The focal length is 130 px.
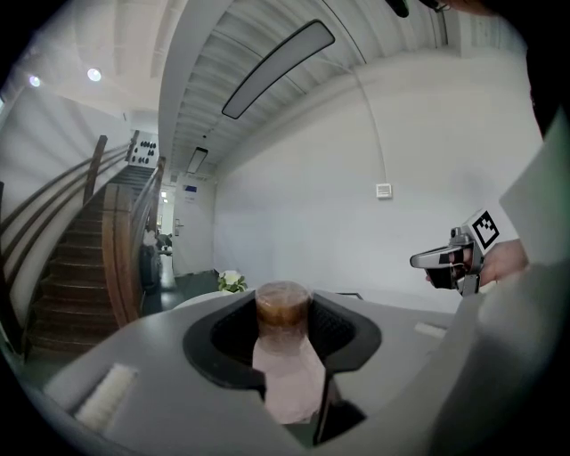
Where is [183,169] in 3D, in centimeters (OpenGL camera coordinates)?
(-281.6, 159.5, -306.7)

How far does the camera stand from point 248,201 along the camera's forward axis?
1.816m

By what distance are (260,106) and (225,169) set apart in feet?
5.142

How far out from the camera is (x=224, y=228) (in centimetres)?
236.4

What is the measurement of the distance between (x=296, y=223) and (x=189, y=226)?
2.447m

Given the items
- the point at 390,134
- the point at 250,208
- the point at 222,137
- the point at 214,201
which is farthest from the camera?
the point at 214,201

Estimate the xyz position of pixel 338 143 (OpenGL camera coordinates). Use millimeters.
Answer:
(435, 659, -925)

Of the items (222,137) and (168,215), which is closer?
(222,137)

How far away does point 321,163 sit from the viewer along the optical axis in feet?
3.390

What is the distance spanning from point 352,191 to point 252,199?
1258 millimetres

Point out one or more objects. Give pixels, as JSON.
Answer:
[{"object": "small pale pink bottle", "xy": [286, 362]}]

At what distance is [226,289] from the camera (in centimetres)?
51.2

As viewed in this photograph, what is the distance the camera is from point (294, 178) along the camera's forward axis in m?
1.241

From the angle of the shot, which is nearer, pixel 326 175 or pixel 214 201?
pixel 326 175

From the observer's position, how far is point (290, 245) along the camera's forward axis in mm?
1230

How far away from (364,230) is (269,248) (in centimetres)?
96.4

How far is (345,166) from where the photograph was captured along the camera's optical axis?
89.3 cm

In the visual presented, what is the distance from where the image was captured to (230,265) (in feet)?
7.086
